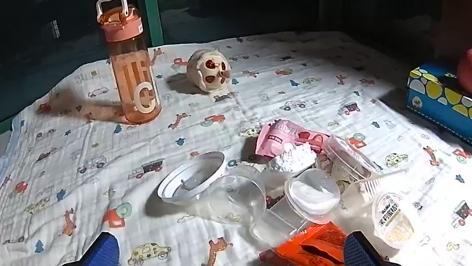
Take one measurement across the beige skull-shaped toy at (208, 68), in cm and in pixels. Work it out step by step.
Real size ≈ 8.6 cm
Edge pixels: (208, 49), (208, 92)
Apparent size = 92 − 49 = 43 px
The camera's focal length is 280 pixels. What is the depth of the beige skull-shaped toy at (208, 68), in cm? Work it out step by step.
Depth = focal length × real size / apparent size = 280 × 8.6 / 43 = 56.0 cm
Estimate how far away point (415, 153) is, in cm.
37.3
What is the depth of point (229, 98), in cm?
53.8
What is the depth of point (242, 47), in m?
0.739
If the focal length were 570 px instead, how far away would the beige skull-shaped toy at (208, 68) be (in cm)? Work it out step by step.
Depth = focal length × real size / apparent size = 570 × 8.6 / 43 = 114.0 cm
